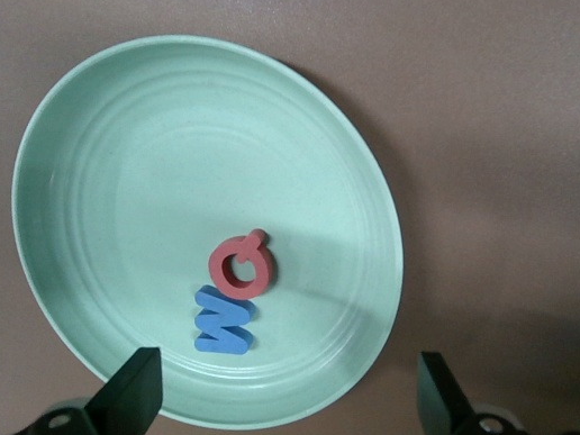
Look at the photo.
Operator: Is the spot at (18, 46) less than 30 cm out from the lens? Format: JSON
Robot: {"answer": true}
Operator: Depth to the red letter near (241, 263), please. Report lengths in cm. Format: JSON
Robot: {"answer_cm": 22.2}
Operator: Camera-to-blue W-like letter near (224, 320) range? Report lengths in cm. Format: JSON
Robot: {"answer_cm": 23.7}
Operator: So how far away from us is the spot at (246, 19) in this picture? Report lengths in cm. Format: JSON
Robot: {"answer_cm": 19.7}
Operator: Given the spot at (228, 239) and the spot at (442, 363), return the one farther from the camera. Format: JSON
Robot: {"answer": "spot at (228, 239)"}
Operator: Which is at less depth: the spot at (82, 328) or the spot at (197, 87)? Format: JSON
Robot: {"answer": "spot at (197, 87)"}
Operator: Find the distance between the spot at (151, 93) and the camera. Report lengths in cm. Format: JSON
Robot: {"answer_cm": 21.3}
